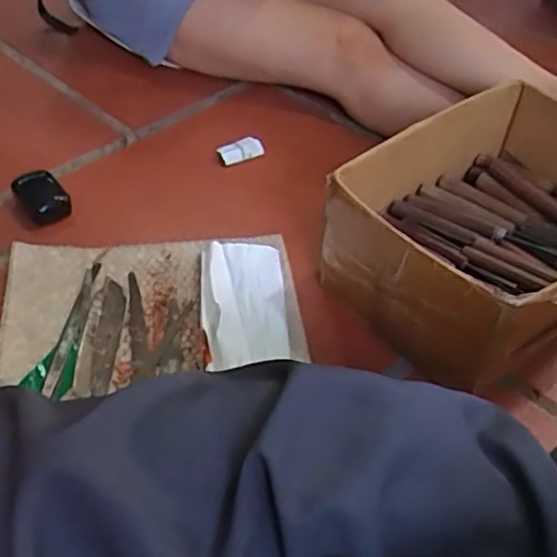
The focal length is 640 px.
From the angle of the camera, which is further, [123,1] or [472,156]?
[123,1]

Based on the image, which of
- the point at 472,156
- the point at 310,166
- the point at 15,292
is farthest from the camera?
the point at 310,166

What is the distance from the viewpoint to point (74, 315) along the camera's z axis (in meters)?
0.675

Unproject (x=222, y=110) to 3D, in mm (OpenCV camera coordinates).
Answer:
(-80, -242, 933)

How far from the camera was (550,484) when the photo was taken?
0.325 meters

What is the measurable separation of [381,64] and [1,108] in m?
0.557

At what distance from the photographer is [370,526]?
0.287 m

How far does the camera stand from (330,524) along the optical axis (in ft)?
0.916

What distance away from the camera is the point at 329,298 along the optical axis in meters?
0.724

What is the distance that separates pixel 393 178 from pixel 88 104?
1.685 feet

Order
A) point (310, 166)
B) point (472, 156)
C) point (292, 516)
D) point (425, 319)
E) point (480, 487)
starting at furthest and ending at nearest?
point (310, 166) → point (472, 156) → point (425, 319) → point (480, 487) → point (292, 516)

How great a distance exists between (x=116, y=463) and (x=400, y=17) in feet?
2.704

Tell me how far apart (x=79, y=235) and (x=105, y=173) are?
150 millimetres

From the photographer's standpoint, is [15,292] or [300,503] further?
[15,292]

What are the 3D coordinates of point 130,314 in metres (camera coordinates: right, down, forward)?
(-0.156, 0.039, 0.680)

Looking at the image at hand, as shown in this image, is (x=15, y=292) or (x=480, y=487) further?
(x=15, y=292)

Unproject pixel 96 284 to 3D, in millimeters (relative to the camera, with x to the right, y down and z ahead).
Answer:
(-200, 7, 709)

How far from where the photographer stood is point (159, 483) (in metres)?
0.284

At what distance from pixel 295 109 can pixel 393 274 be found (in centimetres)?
45.6

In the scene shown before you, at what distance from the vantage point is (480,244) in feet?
2.183

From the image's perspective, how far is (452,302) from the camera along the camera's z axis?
540mm

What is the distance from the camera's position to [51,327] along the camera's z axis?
65.7 cm

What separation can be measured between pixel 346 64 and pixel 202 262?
395 millimetres
